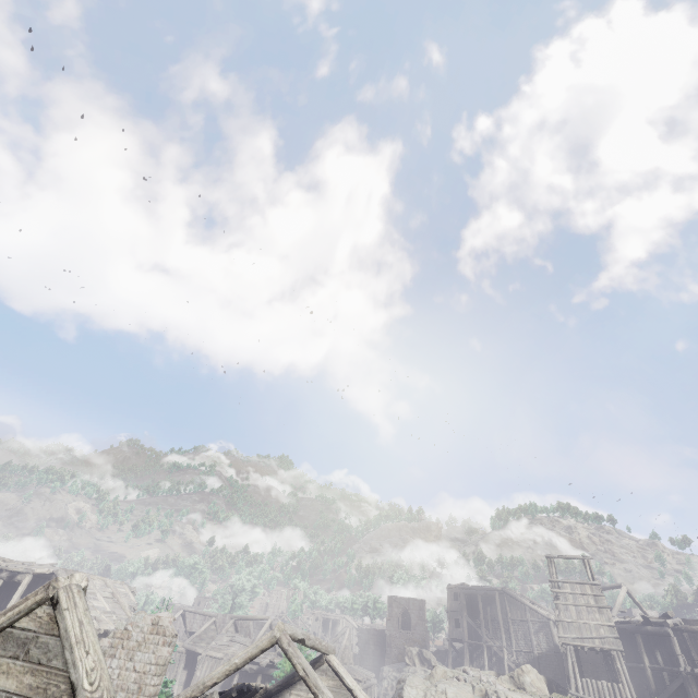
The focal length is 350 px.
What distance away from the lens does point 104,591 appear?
29.0 metres

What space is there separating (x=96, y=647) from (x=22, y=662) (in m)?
1.22

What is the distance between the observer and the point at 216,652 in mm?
35875

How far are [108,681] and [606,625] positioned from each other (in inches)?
1267

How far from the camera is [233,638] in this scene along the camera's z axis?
123 ft

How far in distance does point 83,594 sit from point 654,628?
127 feet

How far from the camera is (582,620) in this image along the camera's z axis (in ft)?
82.3

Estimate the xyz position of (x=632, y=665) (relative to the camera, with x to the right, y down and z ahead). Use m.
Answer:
(21.72, 24.31, 26.78)

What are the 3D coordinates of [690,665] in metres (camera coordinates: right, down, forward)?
(25.29, 23.43, 25.81)

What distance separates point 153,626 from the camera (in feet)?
49.0

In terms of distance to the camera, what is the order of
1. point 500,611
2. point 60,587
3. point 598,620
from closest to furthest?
point 60,587 < point 598,620 < point 500,611

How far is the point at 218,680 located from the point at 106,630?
20.8 m

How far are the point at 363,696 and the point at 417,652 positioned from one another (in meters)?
35.7

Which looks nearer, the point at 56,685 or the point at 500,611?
the point at 56,685

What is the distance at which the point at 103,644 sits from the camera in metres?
14.6

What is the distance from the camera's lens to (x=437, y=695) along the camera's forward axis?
2138 centimetres

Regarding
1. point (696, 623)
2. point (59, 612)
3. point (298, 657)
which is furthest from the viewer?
point (696, 623)

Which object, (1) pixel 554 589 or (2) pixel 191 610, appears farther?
(2) pixel 191 610

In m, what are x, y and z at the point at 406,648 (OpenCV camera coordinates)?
(6.94, 36.27, 42.28)

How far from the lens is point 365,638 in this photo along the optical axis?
5594 centimetres

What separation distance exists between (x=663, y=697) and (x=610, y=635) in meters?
6.76

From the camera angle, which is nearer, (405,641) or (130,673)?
(130,673)

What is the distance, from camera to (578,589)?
2625 centimetres
